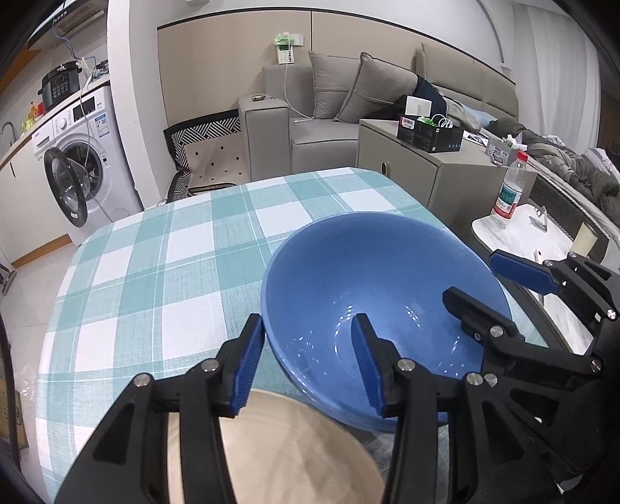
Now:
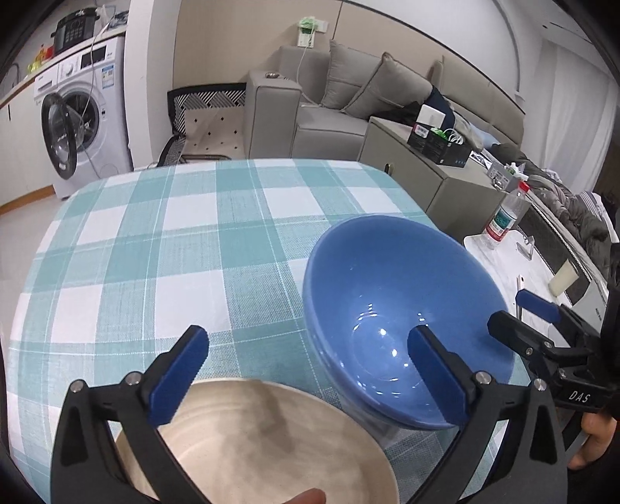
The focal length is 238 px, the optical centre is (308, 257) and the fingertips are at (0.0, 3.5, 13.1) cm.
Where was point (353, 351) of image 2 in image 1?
[336, 353]
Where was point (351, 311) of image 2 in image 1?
[333, 315]
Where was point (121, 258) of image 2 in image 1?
[131, 292]
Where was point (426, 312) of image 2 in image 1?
[415, 304]
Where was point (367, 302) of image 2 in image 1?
[347, 303]
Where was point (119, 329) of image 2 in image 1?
[132, 354]
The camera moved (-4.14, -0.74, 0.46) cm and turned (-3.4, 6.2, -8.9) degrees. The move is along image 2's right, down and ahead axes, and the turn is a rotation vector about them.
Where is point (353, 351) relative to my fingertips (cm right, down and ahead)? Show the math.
Same point in image 1: (336, 353)
Lens distortion: small
Corrected for the turn = (336, 353) rotated by (3.4, -6.2, 8.9) degrees = (296, 338)
Parallax in x = 296 - 353 = -57 px
Pixels from centre = 296 - 308 = -12 px
Depth = (focal length × move right - pixels from centre × move ahead) / parallax = (238 × (-4.14) - (-12) × 0.46) / (-57) = (-985.32 - (-5.52)) / (-57) = -979.8 / (-57) = 17.2 cm
Right of the camera ≈ 3.5 cm
Down from the camera ≈ 7.3 cm
Offset = (right, down, depth) - fingertips = (3.5, 7.3, 17.2) - (0.0, 3.5, 13.1) = (3.5, 3.8, 4.1) cm
Between the fingers? no
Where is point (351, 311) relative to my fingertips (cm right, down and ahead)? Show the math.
Same point in image 1: (333, 315)
Lens distortion: small
Corrected for the turn = (333, 315) rotated by (3.4, -6.2, 8.9) degrees = (299, 301)
Parallax in x = 299 - 351 = -52 px
Pixels from centre = 299 - 308 = -9 px
Depth = (focal length × move right - pixels from centre × move ahead) / parallax = (238 × (-4.14) - (-9) × 0.46) / (-52) = (-985.32 - (-4.14)) / (-52) = -981.18 / (-52) = 18.9 cm
Right of the camera = (x - centre x) × depth / focal length = (351 - 308) × 18.9 / 238 = 3.4 cm
Down from the camera = (y - centre y) × depth / focal length = (311 - 257) × 18.9 / 238 = 4.3 cm
Offset = (right, down, depth) - fingertips = (3.4, 4.3, 18.9) - (0.0, 3.5, 13.1) = (3.4, 0.8, 5.8) cm
Between the fingers? no
